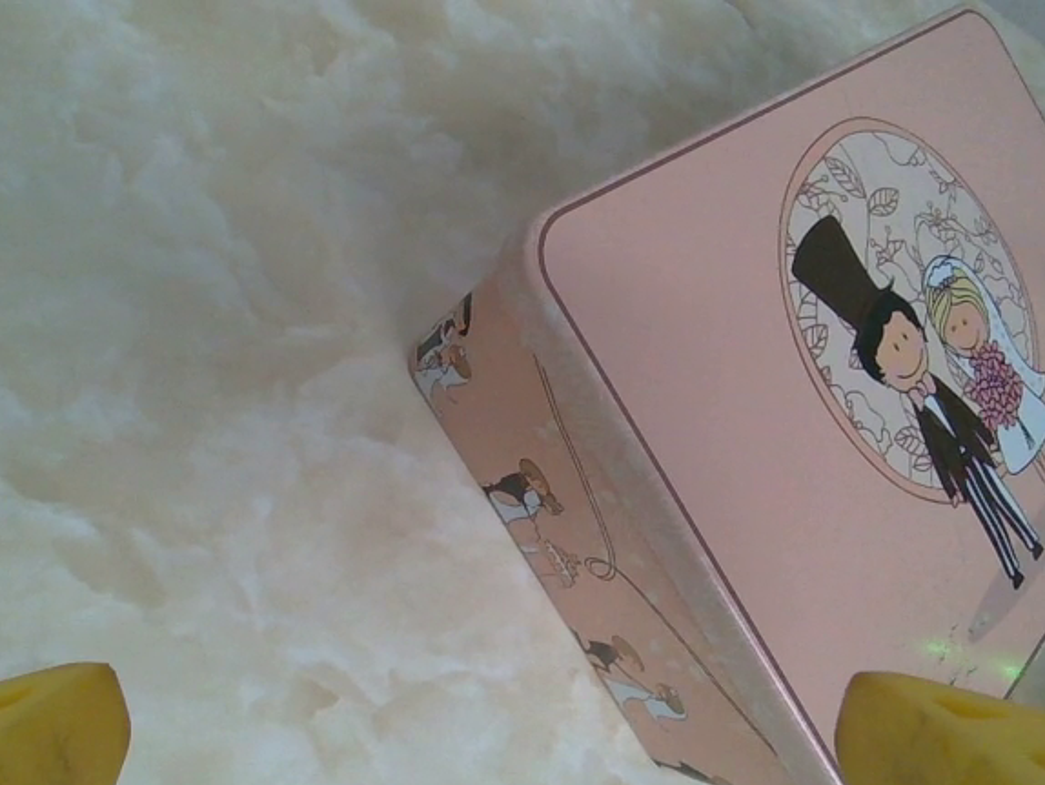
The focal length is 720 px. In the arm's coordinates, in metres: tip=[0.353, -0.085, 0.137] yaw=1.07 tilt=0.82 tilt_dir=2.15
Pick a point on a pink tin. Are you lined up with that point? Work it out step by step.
Pink tin: pixel (761, 419)
Where the gripper would land if lowered straight down: (284, 659)
Error right in the picture ≈ 0.093 m
Error up in the picture ≈ 0.059 m
Picture right, in the arm's axes = (cos(yaw), sin(yaw)) = (cos(1.07), sin(1.07)) = (0.480, 0.877)
Picture up, in the arm's axes = (-sin(yaw), cos(yaw)) = (-0.877, 0.480)
Move = error right × picture right + error up × picture up = 0.093 × (0.480, 0.877) + 0.059 × (-0.877, 0.480) = (-0.007, 0.110) m
Target = tip + move = (0.353, -0.085) + (-0.007, 0.110) = (0.346, 0.025) m
Length of the move = √((-0.007)² + 0.110²) = 0.110 m
Lined up (within 0.02 m)? 0.110 ≥ 0.02, so no
